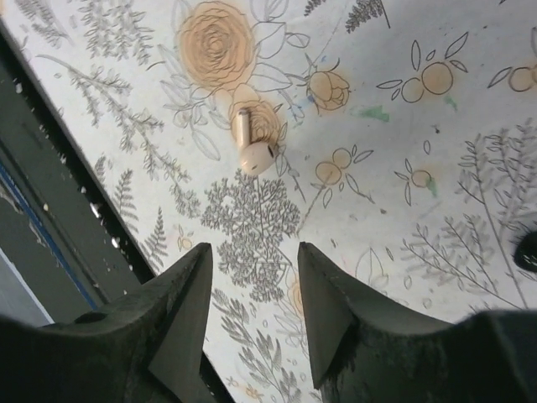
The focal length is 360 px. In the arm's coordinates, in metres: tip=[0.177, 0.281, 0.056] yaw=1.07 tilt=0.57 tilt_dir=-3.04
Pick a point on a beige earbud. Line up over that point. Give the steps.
Beige earbud: at (257, 154)
Spot straight below the gripper: (287, 203)
Gap right in the picture ≈ -0.014 m
Gap up in the picture ≈ 0.028 m
Picture right, in the arm's axes = (cos(yaw), sin(yaw)) = (cos(1.07), sin(1.07)) = (0.480, 0.877)
Picture up, in the arm's axes = (-sin(yaw), cos(yaw)) = (-0.877, 0.480)
Move = gap right * picture right + gap up * picture up = -0.014 * (0.480, 0.877) + 0.028 * (-0.877, 0.480) = (-0.031, 0.001) m
Goal = tip + move = (0.177, 0.281) + (-0.031, 0.001) = (0.146, 0.282) m
Distance to move = sqrt((-0.031)^2 + 0.001^2) = 0.031 m
Lined up to begin with (within 0.02 m)? 0.031 >= 0.02, so no
